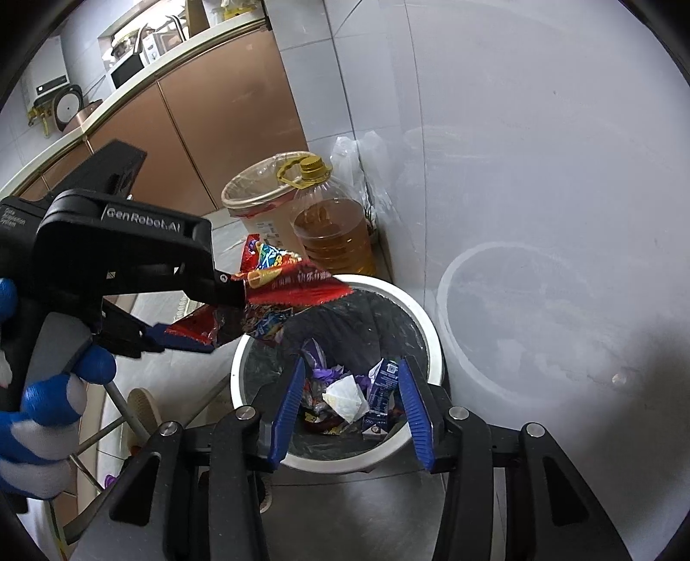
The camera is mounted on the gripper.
> Depth reading at the spot at pixel [336, 155]?
Options: 18.6cm | 66.7cm | 43.6cm | 28.5cm
66.7cm
> How much extra distance from the camera does the spot at pixel [337, 138] have compared with the spot at pixel [364, 98]?
Options: 102.6cm | 28.3cm | 53.9cm | 195.2cm
28.3cm
> Let me know the depth of the spot at pixel [438, 433].
Options: 9.9cm | 7.1cm
7.1cm
